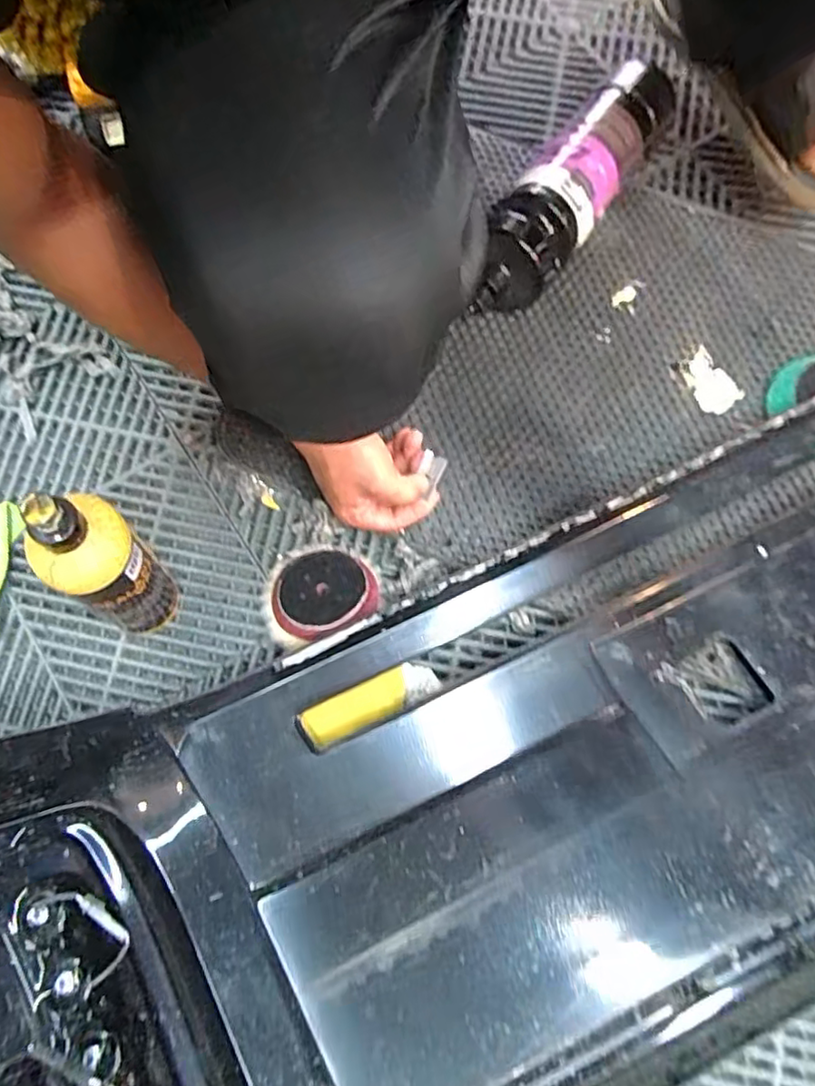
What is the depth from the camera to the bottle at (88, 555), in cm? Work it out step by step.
Edge pixels: (33, 493), (147, 633)
True size across the view: about 12.9 cm
Size in the image = sqrt((147 - 33)^2 + (633 - 493)^2) = 181 px
Focal length: about 640 px
Distance from the camera = focal length * true size / size in the image = 640 * 12.9 / 181 = 45.6 cm
